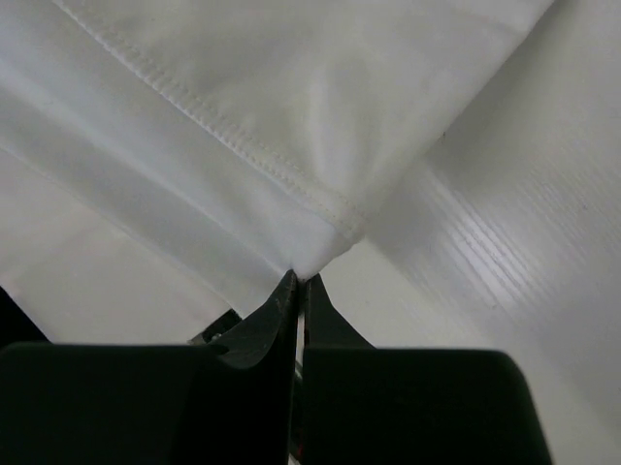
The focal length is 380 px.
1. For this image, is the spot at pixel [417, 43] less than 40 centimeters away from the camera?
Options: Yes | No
Yes
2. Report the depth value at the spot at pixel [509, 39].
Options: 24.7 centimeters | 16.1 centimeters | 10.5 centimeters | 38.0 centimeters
16.1 centimeters
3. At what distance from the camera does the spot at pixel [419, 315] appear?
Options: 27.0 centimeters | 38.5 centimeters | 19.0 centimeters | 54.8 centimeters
27.0 centimeters
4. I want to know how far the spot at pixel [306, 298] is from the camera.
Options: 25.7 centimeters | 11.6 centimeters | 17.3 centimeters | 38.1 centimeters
11.6 centimeters
